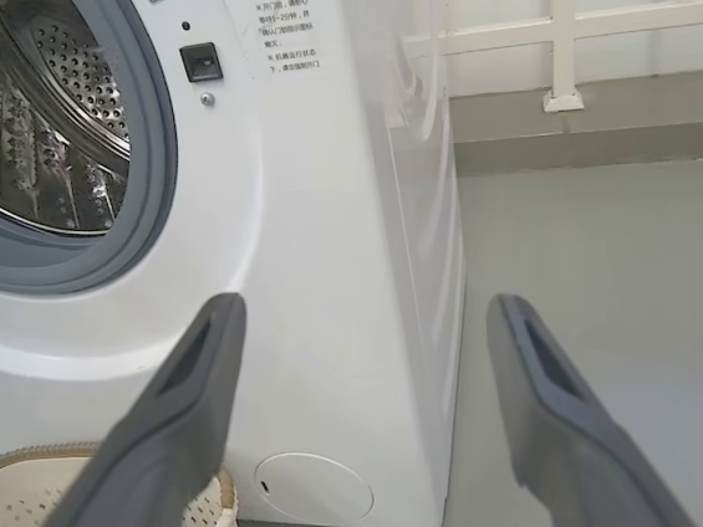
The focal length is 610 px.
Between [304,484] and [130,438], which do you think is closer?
[130,438]

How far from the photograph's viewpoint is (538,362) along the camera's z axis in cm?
8.9

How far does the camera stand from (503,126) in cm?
109.7

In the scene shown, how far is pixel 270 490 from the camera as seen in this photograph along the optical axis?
1.812 ft

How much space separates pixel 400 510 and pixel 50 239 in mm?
371

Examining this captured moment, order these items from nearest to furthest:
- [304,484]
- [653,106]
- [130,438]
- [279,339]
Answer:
1. [130,438]
2. [279,339]
3. [304,484]
4. [653,106]

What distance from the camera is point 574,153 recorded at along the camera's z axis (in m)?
1.069

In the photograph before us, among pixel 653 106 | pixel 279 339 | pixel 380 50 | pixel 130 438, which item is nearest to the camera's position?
pixel 130 438

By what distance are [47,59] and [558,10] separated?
80.5cm

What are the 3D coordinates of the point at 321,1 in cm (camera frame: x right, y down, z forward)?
(-1.5, -13.2, 30.0)

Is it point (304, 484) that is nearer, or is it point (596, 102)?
point (304, 484)

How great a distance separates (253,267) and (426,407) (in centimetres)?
17.8

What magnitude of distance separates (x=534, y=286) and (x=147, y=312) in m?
0.539

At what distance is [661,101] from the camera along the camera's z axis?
108.5 cm

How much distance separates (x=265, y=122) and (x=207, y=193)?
80mm

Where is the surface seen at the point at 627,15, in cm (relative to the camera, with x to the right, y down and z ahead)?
(47.5, -42.7, 102.3)

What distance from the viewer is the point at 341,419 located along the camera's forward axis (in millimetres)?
480

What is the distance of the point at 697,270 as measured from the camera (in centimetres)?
81.2

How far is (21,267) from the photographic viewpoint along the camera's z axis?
0.495m

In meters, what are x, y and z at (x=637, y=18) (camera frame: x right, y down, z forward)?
(0.493, -0.423, 1.024)

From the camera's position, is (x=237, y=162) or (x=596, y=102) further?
(x=596, y=102)

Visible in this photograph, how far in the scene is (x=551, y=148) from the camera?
42.09 inches

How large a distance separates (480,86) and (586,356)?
0.639 m
